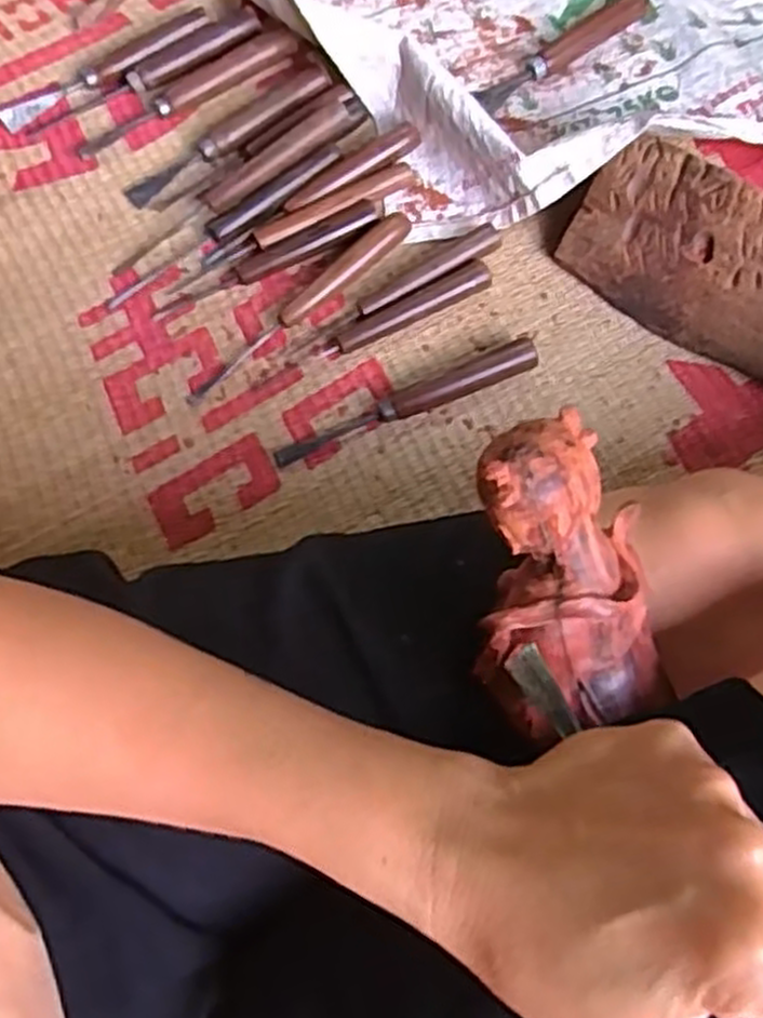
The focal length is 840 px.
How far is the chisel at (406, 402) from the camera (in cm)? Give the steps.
Endpoints: (273, 457), (536, 347)
Physical size ≈ 18.0 cm
Apparent size = √((536 − 273)² + (457 − 347)²) = 285 px
Distance = focal length × physical size ÷ apparent size = 840 × 18.0 ÷ 285 = 53.1 cm
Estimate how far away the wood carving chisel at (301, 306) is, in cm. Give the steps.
Endpoints: (190, 399), (409, 220)
Physical size ≈ 18.7 cm
Apparent size = √((409 − 190)² + (399 − 220)²) = 283 px
Distance = focal length × physical size ÷ apparent size = 840 × 18.7 ÷ 283 = 55.5 cm
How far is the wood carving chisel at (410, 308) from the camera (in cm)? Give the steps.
Endpoints: (307, 355), (485, 266)
Physical size ≈ 13.1 cm
Apparent size = √((485 − 307)² + (355 − 266)²) = 199 px
Distance = focal length × physical size ÷ apparent size = 840 × 13.1 ÷ 199 = 55.3 cm
